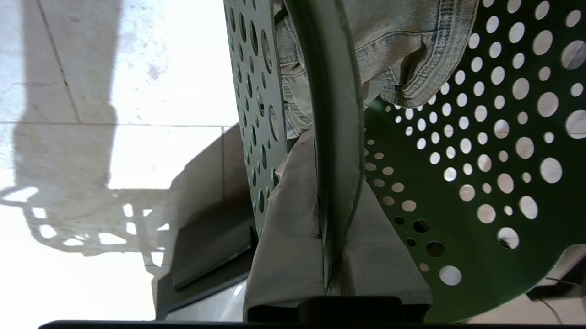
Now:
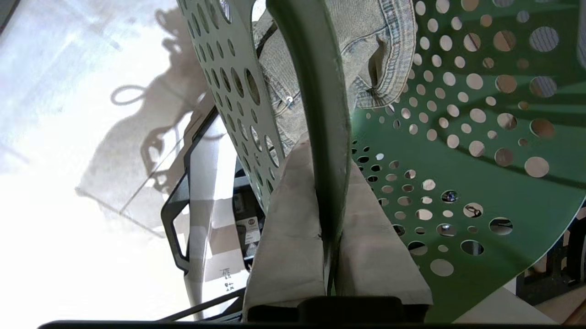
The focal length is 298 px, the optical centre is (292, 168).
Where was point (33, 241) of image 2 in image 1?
out of view
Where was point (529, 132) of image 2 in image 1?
out of view
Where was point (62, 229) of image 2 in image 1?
out of view
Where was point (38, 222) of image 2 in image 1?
out of view
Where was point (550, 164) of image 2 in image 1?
out of view
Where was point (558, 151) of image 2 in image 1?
out of view
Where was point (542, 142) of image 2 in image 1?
out of view
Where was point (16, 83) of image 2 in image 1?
out of view
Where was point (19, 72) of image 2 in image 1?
out of view
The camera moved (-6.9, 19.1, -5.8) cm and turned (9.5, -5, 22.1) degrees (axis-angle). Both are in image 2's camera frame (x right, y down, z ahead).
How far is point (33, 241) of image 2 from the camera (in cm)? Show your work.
Match in image 1: out of view, so can't triangulate
Depth: about 57.5 cm
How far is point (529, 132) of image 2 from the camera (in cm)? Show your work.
Match in image 1: out of view, so can't triangulate
Depth: about 22.1 cm
